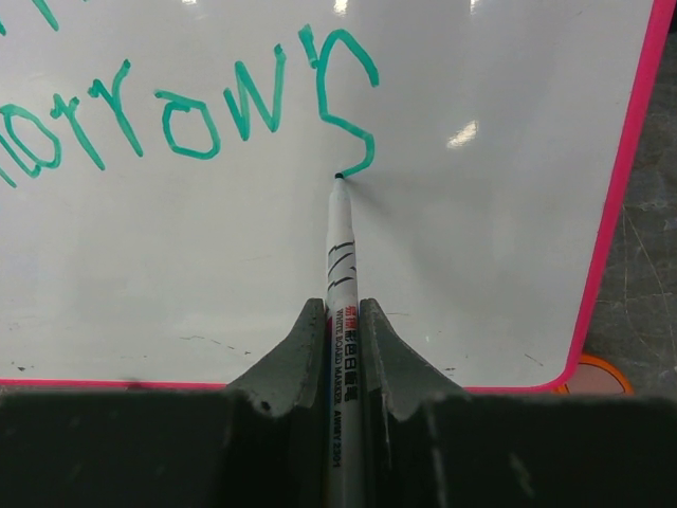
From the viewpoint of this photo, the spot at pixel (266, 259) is 22 centimeters away.
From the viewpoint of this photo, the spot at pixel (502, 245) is 20 centimeters away.
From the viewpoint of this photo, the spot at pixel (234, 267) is 23 centimeters away.
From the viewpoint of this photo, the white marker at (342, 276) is 14 centimeters away.
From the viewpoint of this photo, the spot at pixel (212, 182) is 19 centimeters away.
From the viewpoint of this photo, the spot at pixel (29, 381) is 34 centimeters away.
